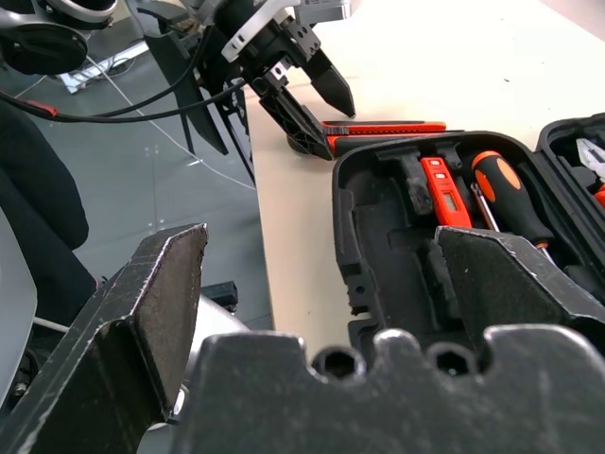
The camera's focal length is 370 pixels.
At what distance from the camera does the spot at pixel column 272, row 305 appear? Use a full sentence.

From the look of it, the spot at pixel column 272, row 305 is 23.9 cm from the camera.

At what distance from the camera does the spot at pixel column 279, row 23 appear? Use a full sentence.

From the look of it, the spot at pixel column 279, row 23 is 28.1 cm from the camera.

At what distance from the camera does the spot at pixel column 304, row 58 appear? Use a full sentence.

From the look of it, the spot at pixel column 304, row 58 is 29.3 cm from the camera.

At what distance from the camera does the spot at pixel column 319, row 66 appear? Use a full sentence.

From the look of it, the spot at pixel column 319, row 66 is 32.7 cm from the camera.

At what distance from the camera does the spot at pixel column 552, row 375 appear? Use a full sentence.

From the look of it, the spot at pixel column 552, row 375 is 4.6 cm from the camera.

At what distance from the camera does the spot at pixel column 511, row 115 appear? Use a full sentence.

From the look of it, the spot at pixel column 511, row 115 is 32.9 cm from the camera.

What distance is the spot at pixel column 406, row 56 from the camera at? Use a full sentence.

In this image, the depth of the spot at pixel column 406, row 56 is roughly 42.0 cm.

